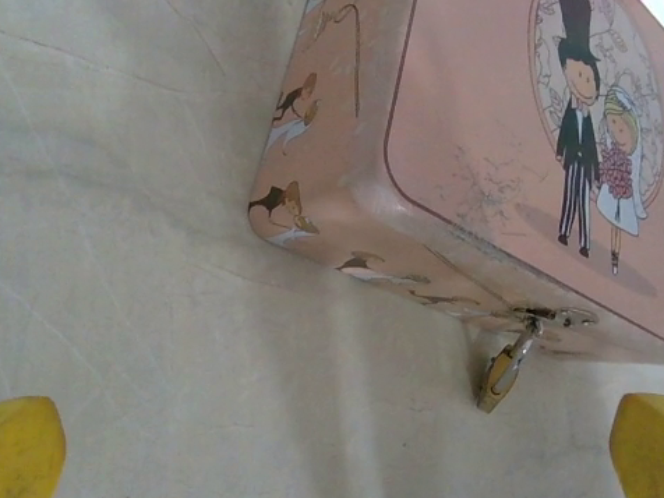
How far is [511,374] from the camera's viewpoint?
271 millimetres

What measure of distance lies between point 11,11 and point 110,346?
4.71 inches

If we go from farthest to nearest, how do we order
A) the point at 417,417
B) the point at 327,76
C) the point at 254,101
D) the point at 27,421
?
the point at 417,417
the point at 254,101
the point at 327,76
the point at 27,421

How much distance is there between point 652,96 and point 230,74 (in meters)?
0.211

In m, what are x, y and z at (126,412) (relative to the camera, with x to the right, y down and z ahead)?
(-0.071, 0.056, 0.190)

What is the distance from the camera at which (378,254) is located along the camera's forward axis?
21.0 cm

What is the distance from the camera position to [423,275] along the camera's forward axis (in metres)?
0.225

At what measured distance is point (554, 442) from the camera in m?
0.330

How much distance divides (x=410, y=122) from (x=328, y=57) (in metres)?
0.063

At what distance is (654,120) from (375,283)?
6.48 inches

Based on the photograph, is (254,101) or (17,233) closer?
(17,233)

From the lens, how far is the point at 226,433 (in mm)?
211

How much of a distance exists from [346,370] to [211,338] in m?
0.067

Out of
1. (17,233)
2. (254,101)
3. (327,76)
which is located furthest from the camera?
(254,101)

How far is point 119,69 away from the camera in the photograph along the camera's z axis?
20.1 cm

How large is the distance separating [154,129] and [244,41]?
0.061 meters

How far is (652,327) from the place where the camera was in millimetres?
242

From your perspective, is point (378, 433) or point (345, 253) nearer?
point (345, 253)

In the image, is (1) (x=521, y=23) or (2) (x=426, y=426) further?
(2) (x=426, y=426)

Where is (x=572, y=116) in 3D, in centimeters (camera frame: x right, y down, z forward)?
(10.1, -5.5, 22.5)

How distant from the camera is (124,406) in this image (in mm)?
190

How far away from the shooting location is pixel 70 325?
0.599ft

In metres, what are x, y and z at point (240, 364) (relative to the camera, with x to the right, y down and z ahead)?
(-0.036, 0.045, 0.217)
